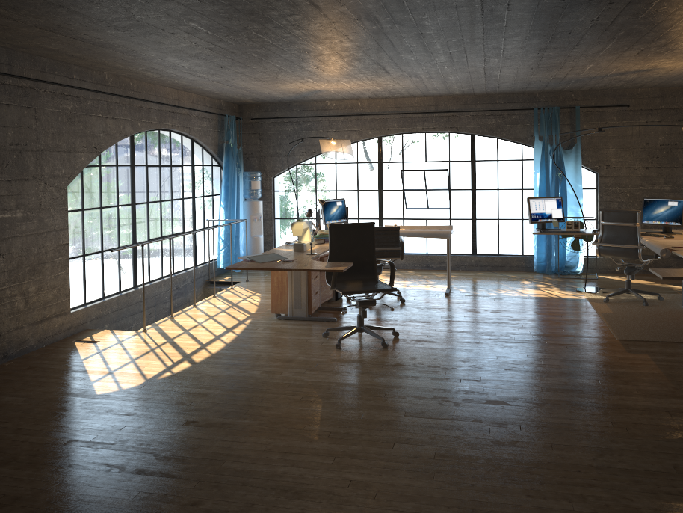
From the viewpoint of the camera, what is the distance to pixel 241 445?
12.3ft

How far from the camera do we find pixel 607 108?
8.91 meters

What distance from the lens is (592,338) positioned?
5.86 metres

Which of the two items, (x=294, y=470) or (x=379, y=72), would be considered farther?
(x=379, y=72)

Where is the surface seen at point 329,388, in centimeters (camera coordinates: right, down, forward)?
(-9, 90, 465)

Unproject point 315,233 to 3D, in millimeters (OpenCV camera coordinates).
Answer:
(-298, -266, 7615)

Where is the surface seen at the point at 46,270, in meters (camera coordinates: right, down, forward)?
(-2.58, 0.12, 5.77)

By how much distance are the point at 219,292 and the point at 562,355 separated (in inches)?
170

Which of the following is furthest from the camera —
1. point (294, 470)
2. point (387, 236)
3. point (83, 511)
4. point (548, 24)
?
point (387, 236)

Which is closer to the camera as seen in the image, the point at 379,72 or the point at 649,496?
the point at 649,496

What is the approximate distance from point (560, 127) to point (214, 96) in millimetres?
4811

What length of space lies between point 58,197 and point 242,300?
2492 millimetres

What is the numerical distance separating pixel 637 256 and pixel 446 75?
280cm

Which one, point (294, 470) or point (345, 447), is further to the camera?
point (345, 447)

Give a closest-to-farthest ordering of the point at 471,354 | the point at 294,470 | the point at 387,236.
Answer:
1. the point at 294,470
2. the point at 471,354
3. the point at 387,236

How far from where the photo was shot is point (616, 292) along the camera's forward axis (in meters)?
7.36

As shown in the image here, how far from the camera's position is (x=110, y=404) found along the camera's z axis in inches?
172

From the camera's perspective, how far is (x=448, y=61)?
621 centimetres

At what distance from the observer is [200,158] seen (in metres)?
29.8

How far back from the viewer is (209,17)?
13.8 ft

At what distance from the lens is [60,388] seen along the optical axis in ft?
15.4

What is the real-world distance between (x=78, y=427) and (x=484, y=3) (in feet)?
11.6

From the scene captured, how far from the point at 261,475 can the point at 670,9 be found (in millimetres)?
3799
